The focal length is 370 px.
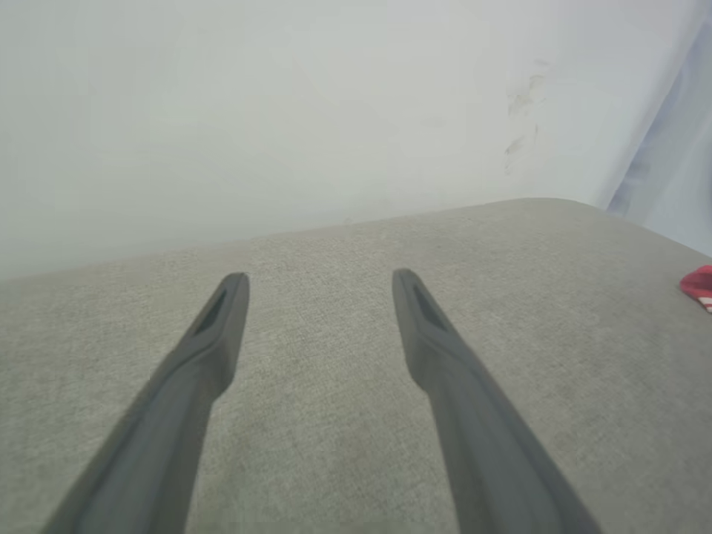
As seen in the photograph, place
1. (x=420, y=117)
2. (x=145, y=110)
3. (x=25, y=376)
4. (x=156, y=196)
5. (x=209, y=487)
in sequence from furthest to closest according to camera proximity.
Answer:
(x=420, y=117), (x=156, y=196), (x=145, y=110), (x=25, y=376), (x=209, y=487)

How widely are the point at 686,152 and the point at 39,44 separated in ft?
3.99

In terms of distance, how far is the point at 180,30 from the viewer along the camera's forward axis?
0.35 m

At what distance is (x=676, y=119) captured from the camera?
2.802 ft

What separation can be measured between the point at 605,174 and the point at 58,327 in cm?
110.4

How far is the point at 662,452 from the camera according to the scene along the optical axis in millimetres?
186

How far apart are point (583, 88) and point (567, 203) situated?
1.154 feet

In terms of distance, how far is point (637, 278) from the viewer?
341mm

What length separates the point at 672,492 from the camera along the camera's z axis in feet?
0.55

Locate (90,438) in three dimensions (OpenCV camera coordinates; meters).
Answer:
(-0.117, 0.076, 0.154)

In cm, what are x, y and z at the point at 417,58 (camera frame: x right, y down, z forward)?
(8.6, -29.5, 50.4)

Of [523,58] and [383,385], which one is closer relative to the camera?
[383,385]

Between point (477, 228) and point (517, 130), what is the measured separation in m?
0.39

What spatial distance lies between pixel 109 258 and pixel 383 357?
390mm

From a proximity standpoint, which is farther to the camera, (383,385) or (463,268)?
(463,268)

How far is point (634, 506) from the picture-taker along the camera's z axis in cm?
16.2

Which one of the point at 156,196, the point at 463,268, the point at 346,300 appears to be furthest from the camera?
the point at 156,196

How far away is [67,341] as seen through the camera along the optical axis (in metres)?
0.20

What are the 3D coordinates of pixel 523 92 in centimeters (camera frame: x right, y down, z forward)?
(29.4, -30.8, 63.7)

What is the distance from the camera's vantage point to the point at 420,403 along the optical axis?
0.629 feet

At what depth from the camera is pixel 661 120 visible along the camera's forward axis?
0.88 meters

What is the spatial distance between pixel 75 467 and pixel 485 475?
0.17 m
